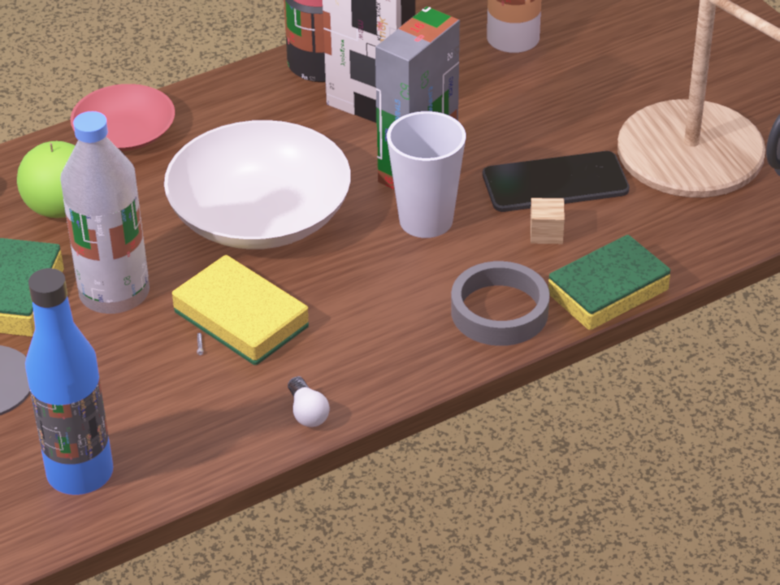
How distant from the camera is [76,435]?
1.71 m

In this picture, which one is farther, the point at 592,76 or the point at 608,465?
the point at 608,465

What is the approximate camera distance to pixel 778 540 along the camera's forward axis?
2.73 m

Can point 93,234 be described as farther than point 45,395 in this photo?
Yes

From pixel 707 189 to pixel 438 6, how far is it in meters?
0.44

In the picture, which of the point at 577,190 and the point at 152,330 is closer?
the point at 152,330

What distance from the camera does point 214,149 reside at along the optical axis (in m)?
2.07

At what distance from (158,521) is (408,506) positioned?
1.07 meters

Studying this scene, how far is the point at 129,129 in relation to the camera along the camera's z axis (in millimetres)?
2142

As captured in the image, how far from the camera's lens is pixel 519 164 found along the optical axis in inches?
82.07

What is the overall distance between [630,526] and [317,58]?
91.9 centimetres

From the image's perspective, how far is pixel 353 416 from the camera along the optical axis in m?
1.83

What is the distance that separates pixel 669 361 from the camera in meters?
2.99

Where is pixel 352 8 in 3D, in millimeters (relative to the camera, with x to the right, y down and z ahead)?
(-39, -296, 2067)

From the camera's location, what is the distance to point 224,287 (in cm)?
192.2

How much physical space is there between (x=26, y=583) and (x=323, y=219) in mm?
487

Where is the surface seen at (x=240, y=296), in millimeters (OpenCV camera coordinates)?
(-144, 4, 1912)
